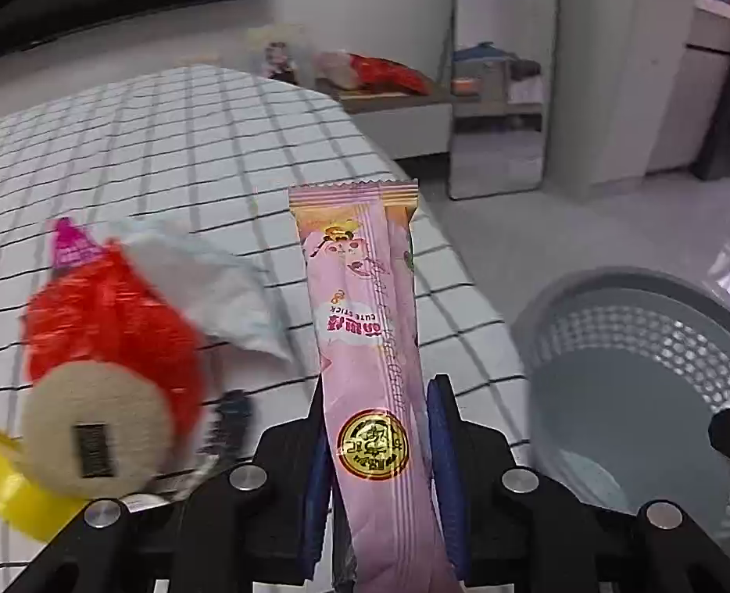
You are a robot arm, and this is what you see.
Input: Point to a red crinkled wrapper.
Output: x=110, y=323
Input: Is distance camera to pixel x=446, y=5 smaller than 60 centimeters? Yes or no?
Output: No.
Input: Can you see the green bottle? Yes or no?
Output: No.
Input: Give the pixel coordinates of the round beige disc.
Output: x=94, y=433
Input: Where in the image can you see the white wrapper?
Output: x=212, y=284
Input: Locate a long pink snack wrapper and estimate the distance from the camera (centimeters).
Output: x=364, y=362, 9.7 centimeters
